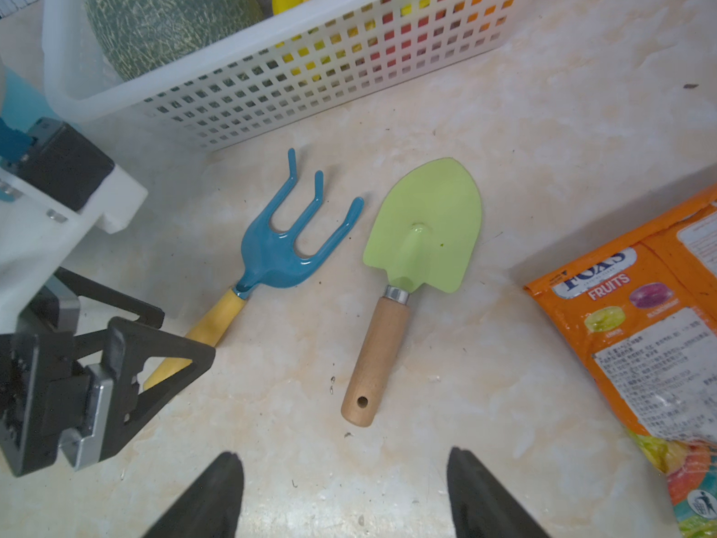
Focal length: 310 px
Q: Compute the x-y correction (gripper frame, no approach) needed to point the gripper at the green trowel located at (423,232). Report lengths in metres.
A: Move the gripper 0.053 metres right and 0.020 metres up.
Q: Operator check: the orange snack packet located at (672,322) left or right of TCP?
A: Pretty sure it's right.
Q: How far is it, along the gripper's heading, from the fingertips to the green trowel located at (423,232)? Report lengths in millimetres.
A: Approx. 140 millimetres.
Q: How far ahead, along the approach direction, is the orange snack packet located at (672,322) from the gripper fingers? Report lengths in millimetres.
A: Roughly 68 millimetres ahead of the tips.
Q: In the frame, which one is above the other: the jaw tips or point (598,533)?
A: In the frame, the jaw tips are above point (598,533).
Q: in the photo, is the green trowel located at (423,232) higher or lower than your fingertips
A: The green trowel located at (423,232) is higher in the photo.
